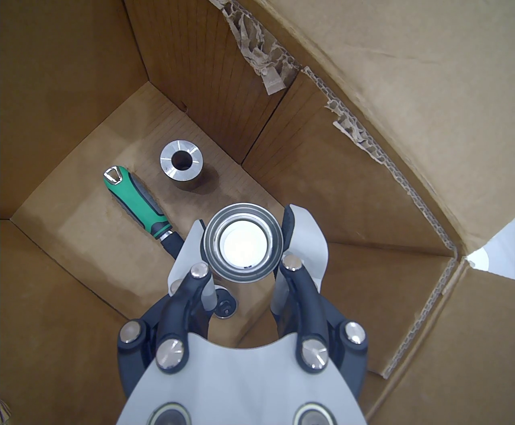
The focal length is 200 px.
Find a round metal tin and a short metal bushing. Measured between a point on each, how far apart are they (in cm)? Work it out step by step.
Round metal tin: pixel (242, 243), depth ≈ 9.2 cm
Short metal bushing: pixel (181, 160), depth ≈ 18.9 cm
Offset in the image plane ≈ 9.2 cm
Depth offset = 18.9 - 9.2 = 9.7 cm
Total distance = √(offset in the image plane² + depth offset²) = √(9.2² + 9.7²) = 13.4 cm
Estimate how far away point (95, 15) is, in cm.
12.1
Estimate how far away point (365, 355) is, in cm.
6.6
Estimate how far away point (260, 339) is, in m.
0.204
